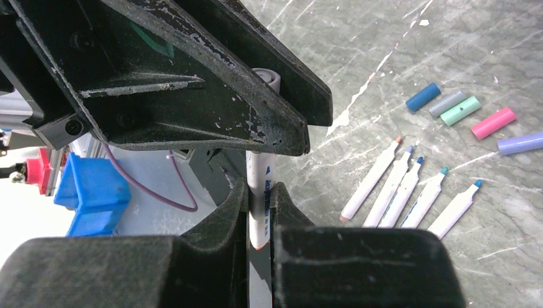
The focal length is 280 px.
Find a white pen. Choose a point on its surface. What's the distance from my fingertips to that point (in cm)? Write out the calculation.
Where the fingertips would meet: pixel (265, 187), depth ≈ 14.9 cm
White pen: pixel (385, 158), depth ≈ 28.9 cm
Ahead = object depth − fingertip depth = 28.9 − 14.9 = 14.0 cm
Right of the fingertips ≈ 12.0 cm
Down from the fingertips ≈ -1.2 cm
Straight-line distance = √(ahead² + right² + down²) = √(14.0² + 12.0² + (-1.2)²) = 18.5 cm
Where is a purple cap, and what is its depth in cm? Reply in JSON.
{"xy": [528, 142], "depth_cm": 21.5}
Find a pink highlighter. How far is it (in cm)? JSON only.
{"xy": [504, 117], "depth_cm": 22.4}
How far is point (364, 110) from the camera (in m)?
0.311
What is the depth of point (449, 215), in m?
0.251
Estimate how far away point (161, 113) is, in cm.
10.8
